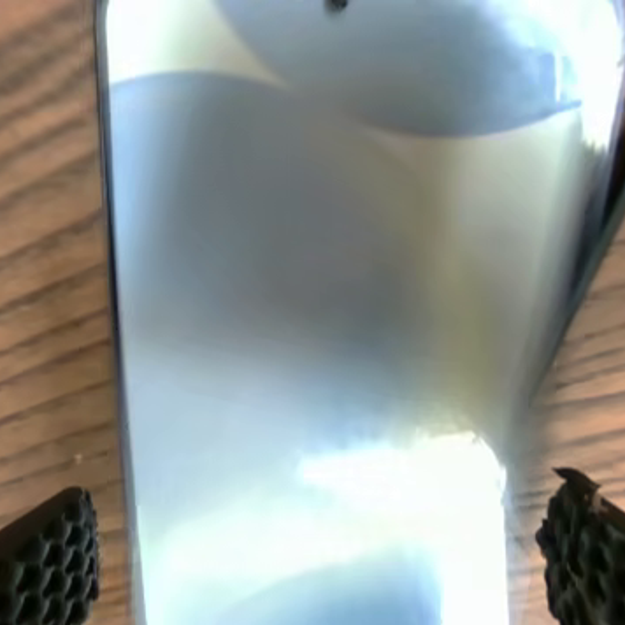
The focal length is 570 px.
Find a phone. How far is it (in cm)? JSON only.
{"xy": [357, 143], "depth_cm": 9.7}
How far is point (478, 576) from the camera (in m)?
0.133
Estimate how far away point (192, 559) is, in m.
0.133
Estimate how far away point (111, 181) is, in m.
0.102
